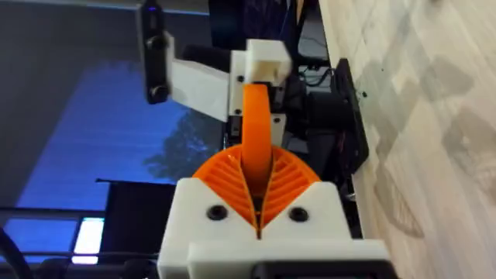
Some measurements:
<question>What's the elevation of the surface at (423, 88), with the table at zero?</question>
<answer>0.000 m</answer>
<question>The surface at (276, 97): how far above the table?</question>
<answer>0.144 m</answer>
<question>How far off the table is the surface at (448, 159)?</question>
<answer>0.000 m</answer>
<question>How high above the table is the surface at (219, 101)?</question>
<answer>0.207 m</answer>
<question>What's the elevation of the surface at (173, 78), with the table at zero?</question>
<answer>0.269 m</answer>
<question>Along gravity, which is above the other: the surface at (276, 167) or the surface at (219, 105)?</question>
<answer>the surface at (219, 105)</answer>
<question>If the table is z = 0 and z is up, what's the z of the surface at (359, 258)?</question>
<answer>0.146 m</answer>
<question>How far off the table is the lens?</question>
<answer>0.184 m</answer>
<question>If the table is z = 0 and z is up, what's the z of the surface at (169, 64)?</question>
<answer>0.274 m</answer>
